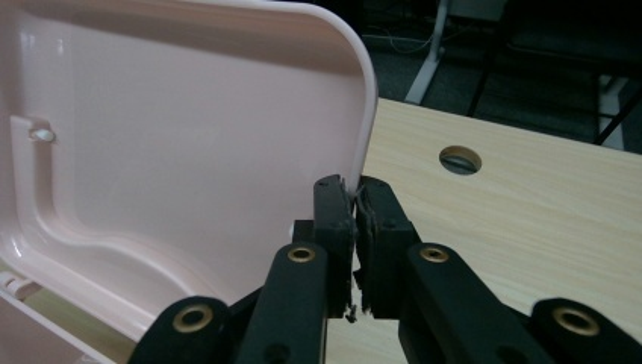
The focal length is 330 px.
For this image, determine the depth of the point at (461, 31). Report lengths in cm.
About 175.6 centimetres
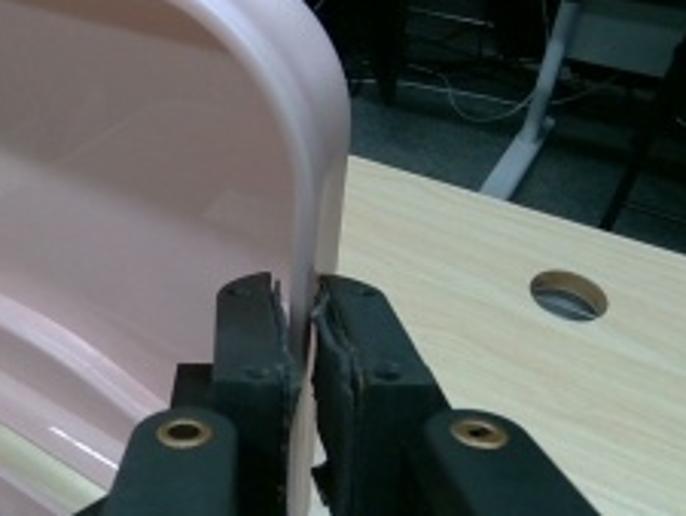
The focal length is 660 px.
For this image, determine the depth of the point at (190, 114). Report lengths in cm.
About 13.6 centimetres
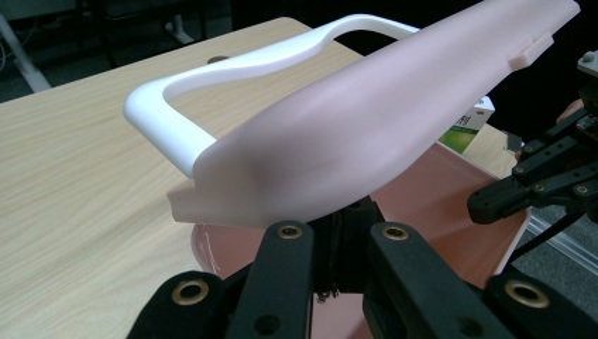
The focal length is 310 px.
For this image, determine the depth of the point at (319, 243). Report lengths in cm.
About 8.5 centimetres
